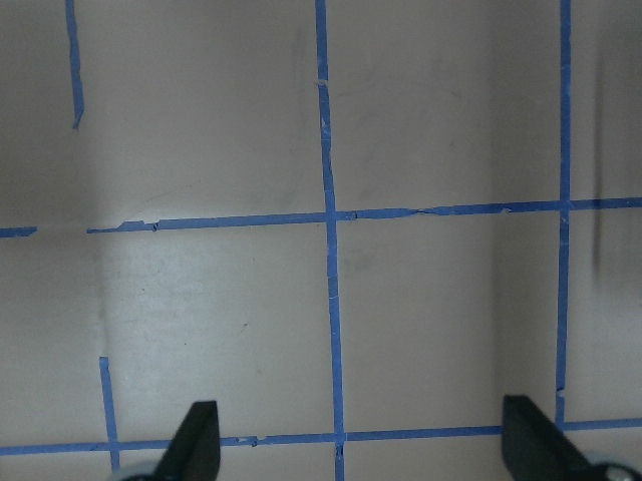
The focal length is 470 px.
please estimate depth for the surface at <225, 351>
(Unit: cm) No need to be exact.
50 cm

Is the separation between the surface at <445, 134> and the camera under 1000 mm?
yes

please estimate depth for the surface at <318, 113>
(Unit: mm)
464 mm

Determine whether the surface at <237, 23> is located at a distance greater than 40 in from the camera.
no

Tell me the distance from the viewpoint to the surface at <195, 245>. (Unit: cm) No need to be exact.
48 cm

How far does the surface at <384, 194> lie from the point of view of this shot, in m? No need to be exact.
0.47 m

